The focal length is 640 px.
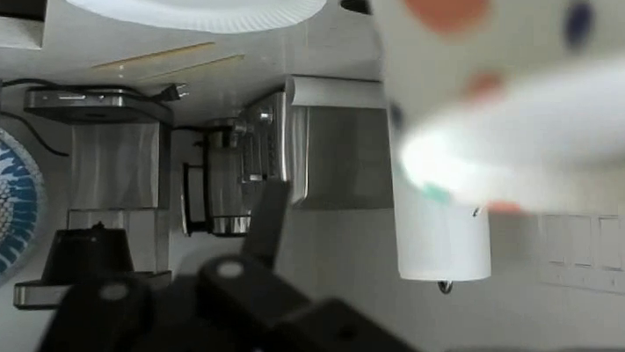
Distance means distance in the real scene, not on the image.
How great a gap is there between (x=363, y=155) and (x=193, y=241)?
620 millimetres

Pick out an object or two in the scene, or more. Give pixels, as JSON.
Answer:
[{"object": "paper towel roll", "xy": [442, 238]}]

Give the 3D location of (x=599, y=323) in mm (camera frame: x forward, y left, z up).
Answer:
(852, -379, -194)

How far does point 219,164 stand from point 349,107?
473 millimetres

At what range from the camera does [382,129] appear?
104.1 cm

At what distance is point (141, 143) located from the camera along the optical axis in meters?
1.179

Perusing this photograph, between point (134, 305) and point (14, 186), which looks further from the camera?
point (14, 186)

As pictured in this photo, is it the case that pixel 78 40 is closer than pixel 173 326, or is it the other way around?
pixel 173 326

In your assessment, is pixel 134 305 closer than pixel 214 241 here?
Yes

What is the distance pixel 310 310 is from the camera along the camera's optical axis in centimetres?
9.6

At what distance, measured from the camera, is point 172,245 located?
1479mm

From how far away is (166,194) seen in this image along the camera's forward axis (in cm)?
124.1

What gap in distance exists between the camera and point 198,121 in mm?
1362

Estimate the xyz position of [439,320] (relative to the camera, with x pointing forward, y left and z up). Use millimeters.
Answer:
(1177, -229, -259)

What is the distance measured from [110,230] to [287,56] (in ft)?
1.422

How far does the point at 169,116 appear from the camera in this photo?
3.882ft

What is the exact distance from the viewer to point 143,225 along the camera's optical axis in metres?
1.178

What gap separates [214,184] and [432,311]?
1.758ft
